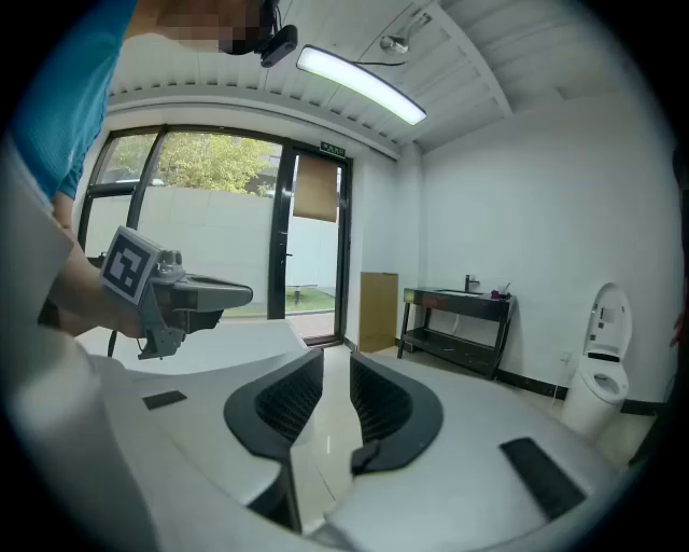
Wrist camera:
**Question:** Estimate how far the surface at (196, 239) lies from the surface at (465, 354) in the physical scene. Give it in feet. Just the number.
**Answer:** 9.2

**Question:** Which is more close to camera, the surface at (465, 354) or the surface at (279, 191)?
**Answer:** surface at (465, 354)

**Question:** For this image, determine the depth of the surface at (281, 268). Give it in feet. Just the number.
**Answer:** 5.8

